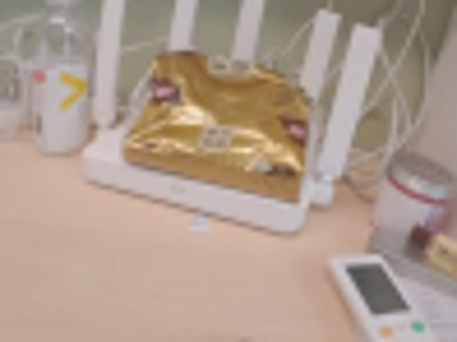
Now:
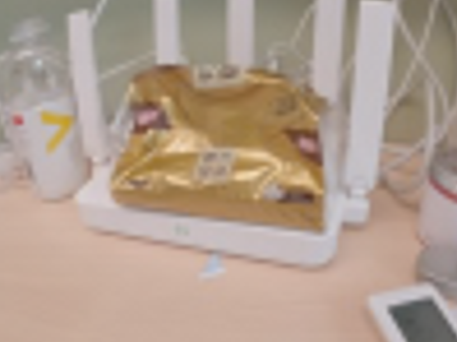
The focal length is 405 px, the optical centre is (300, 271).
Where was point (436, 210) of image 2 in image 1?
[389, 201]
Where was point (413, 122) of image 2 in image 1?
[376, 131]
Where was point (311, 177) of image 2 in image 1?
[295, 158]
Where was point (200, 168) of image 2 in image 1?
[204, 139]
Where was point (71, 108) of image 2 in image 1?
[87, 75]
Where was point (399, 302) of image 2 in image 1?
[354, 264]
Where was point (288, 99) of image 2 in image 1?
[285, 93]
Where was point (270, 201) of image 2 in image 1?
[258, 173]
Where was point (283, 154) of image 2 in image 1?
[275, 137]
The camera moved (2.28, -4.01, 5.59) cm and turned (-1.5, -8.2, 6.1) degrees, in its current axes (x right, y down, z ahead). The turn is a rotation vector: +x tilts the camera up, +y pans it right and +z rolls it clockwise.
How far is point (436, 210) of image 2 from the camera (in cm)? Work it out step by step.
Match in image 1: (389, 201)
Lens distortion: too large to triangulate
Estimated depth ≈ 29.0 cm
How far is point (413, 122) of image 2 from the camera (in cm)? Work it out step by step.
Match in image 1: (376, 131)
Lens distortion: too large to triangulate
Estimated depth ≈ 44.3 cm
